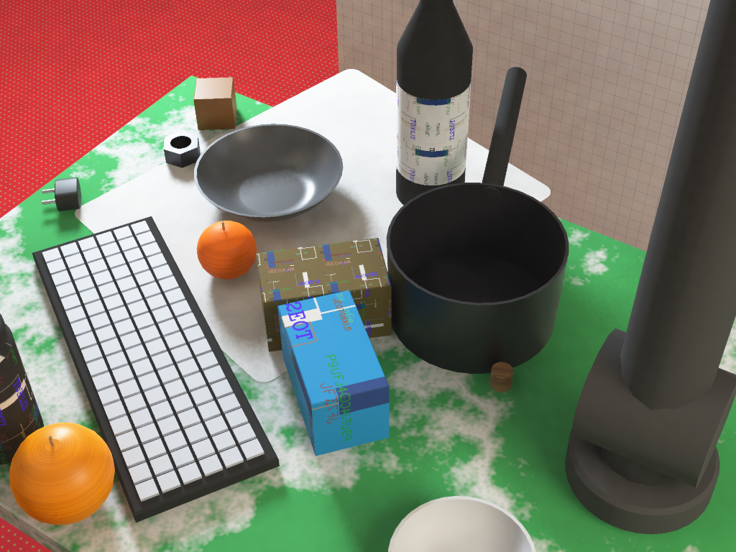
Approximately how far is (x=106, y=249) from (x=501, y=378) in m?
0.434

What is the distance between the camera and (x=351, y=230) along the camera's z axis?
117.8 cm

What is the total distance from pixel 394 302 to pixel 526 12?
60.4cm

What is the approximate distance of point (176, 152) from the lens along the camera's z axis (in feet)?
4.093

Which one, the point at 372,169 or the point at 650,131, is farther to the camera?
the point at 650,131

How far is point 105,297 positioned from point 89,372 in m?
0.097

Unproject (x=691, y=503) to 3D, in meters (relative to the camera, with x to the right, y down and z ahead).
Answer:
(0.262, 0.184, 0.886)

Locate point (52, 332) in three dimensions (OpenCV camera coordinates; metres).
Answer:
(-0.311, 0.055, 1.077)

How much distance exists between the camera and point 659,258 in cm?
77.2

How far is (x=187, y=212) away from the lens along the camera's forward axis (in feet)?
3.947

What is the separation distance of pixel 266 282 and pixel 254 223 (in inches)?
6.97

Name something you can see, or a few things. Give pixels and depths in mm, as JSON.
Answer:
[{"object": "nut", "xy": [181, 149], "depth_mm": 1251}, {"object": "cylinder", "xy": [501, 376], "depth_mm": 1001}]

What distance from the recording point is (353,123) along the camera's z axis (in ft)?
4.319

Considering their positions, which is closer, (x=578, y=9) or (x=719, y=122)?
(x=719, y=122)

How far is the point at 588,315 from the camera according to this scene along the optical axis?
1.083 meters

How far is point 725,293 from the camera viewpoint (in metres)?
0.764

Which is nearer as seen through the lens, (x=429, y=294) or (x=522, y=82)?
(x=429, y=294)

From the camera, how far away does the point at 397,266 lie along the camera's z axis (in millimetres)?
1000
